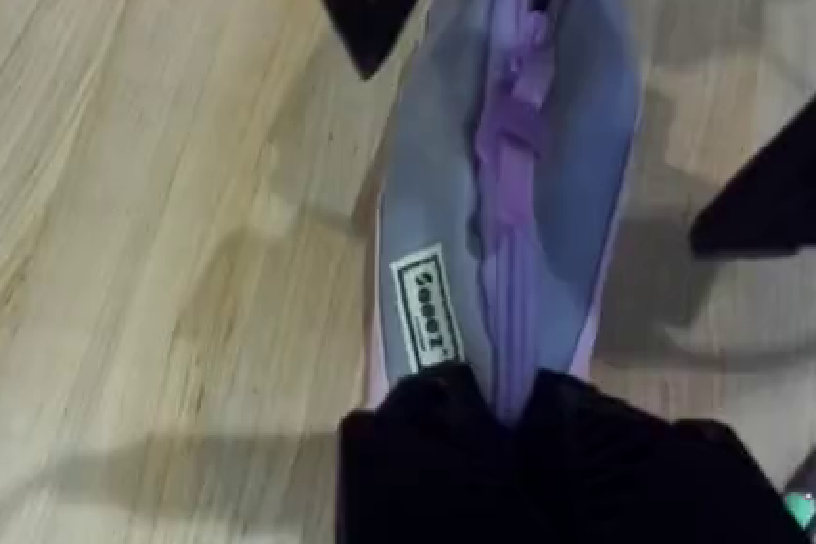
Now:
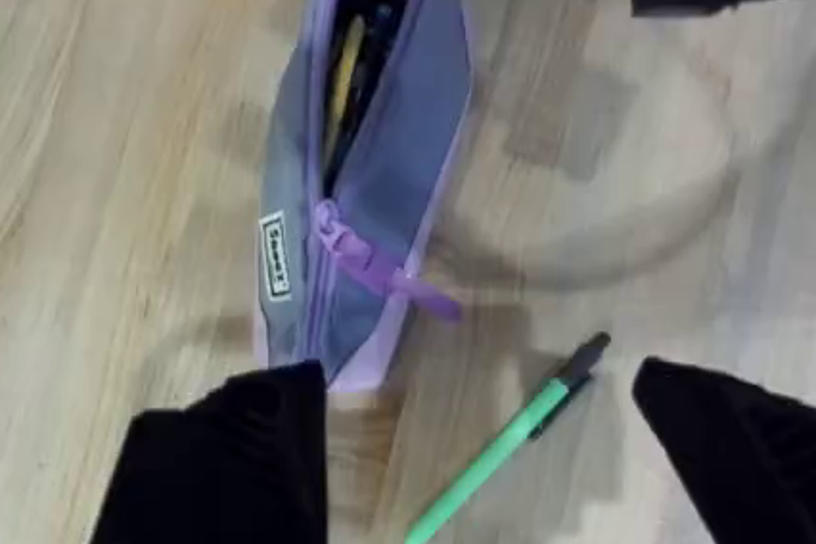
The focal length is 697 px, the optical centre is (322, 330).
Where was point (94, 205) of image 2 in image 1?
[128, 260]
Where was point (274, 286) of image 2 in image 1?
[425, 355]
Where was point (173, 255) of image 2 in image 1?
[239, 327]
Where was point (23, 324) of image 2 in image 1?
[15, 426]
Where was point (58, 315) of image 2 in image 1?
[68, 412]
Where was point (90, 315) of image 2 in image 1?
[117, 411]
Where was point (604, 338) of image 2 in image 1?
out of view
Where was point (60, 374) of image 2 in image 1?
[67, 500]
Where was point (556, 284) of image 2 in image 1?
[767, 363]
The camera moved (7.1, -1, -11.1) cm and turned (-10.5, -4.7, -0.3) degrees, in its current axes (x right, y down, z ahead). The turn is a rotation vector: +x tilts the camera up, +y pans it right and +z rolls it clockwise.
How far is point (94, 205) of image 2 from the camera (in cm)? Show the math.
In image 1: (128, 260)
Lens distortion: small
With the camera's turn undone = (128, 260) rotated by (10.5, 4.7, 0.3) degrees = (183, 129)
Disparity in x = 183 − 94 = 89 px
Pixels from centre = 183 − 322 = -139 px
Depth = (focal length × move right − pixels from centre × move ahead) / disparity = (697 × 7.1 − (-139) × (-11.1)) / 89 = (4948.7 − 1542.9) / 89 = 3405.8 / 89 = 38.3 cm
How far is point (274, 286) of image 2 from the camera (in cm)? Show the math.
In image 1: (425, 355)
Lens distortion: small
With the camera's turn undone = (425, 355) rotated by (10.5, 4.7, 0.3) degrees = (486, 227)
Disparity in x = 486 − 274 = 212 px
Pixels from centre = 486 − 322 = 164 px
Depth = (focal length × move right − pixels from centre × move ahead) / disparity = (697 × 7.1 − 164 × (-11.1)) / 212 = (4948.7 − (-1820.4)) / 212 = 6769.1 / 212 = 31.9 cm
